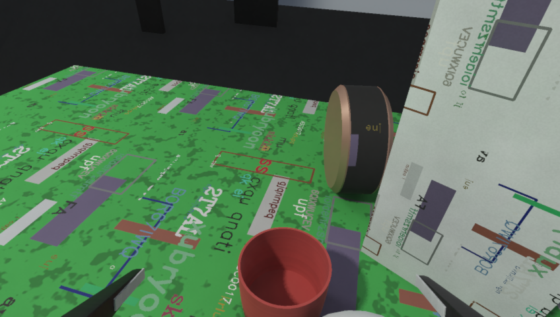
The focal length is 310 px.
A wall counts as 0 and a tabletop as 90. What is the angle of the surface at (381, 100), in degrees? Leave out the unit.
74

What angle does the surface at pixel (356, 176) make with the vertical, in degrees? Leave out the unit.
4

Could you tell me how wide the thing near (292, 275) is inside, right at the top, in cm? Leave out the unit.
4

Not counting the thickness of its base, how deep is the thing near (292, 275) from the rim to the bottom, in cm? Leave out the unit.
4

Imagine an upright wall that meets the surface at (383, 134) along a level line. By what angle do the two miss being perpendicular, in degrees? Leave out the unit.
50

